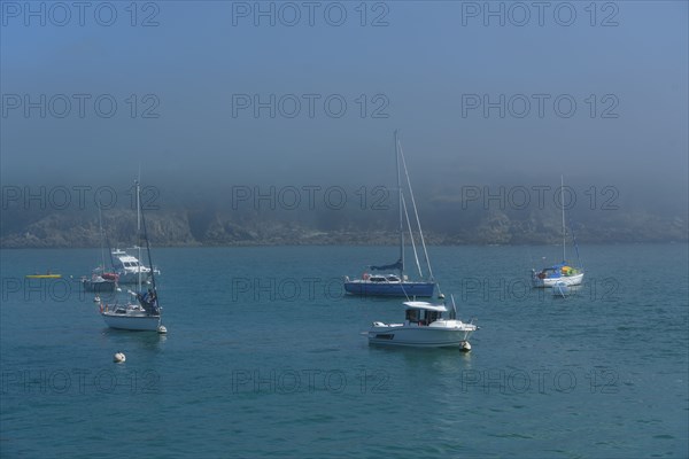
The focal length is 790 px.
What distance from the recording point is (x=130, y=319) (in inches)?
2325

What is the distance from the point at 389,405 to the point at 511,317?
115 ft

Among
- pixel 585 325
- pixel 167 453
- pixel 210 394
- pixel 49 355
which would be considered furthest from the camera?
pixel 585 325

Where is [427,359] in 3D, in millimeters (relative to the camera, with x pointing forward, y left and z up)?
(47406, -4976, -7790)

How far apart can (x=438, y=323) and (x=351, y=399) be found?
45.3ft

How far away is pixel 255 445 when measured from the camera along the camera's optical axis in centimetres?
3100

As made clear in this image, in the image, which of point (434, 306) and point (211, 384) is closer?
point (211, 384)

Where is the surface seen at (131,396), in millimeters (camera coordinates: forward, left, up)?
(38906, 10448, -8195)

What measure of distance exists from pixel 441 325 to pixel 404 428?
17431 mm

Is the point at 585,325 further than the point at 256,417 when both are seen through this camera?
Yes

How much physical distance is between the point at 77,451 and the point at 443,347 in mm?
25706

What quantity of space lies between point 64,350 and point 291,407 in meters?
22.8

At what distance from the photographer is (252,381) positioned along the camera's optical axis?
42.0m

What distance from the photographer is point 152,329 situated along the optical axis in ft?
194

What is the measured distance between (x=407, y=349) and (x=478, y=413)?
15.4 meters

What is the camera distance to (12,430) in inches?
1298

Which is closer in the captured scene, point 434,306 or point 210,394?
point 210,394

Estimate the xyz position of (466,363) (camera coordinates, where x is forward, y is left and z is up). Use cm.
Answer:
(4634, -715, -782)

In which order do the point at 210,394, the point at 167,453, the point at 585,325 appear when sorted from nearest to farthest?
1. the point at 167,453
2. the point at 210,394
3. the point at 585,325

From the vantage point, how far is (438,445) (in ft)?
101

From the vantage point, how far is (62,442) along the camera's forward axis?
104ft

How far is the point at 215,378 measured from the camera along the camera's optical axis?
42969 mm

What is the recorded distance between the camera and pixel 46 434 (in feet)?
107
